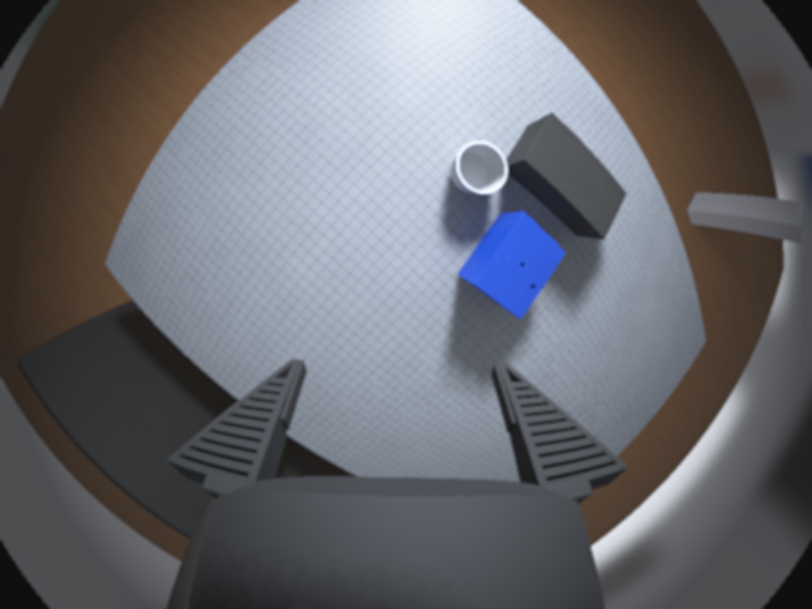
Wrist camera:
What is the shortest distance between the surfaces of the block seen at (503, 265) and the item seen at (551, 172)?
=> 45 mm
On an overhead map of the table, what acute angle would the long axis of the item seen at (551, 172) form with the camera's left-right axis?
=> 32°
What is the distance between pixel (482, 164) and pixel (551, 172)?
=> 80 mm
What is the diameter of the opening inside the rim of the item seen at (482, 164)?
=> 52 mm
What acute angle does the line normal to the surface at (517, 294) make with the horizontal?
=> 90°
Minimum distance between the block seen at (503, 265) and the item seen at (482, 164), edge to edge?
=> 30 mm
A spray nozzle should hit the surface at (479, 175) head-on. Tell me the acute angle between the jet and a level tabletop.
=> 89°
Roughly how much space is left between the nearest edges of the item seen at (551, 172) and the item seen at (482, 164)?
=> 9 mm
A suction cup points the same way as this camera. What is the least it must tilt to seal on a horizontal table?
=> 17°
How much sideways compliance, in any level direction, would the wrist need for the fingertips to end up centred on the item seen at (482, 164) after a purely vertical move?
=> 152 mm
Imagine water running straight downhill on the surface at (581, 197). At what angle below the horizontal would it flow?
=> 1°
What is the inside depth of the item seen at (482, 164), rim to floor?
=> 34 mm
